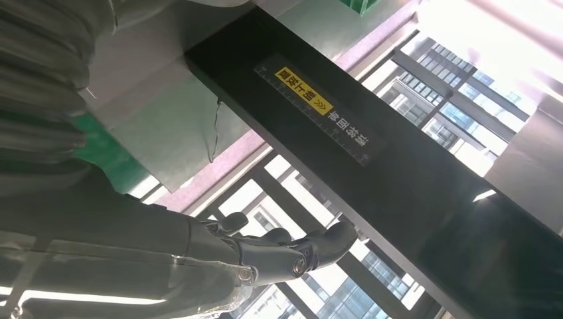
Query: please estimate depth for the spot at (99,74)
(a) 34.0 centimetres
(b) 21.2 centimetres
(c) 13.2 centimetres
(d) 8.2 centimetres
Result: a
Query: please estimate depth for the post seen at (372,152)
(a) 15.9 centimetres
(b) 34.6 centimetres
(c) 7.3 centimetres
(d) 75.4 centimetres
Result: b
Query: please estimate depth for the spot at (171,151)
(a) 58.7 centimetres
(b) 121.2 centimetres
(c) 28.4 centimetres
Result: a
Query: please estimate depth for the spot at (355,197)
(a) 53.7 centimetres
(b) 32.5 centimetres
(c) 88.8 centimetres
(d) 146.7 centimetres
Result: b
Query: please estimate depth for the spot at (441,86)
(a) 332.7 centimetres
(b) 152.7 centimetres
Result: a
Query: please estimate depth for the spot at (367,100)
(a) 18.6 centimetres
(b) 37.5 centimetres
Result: b
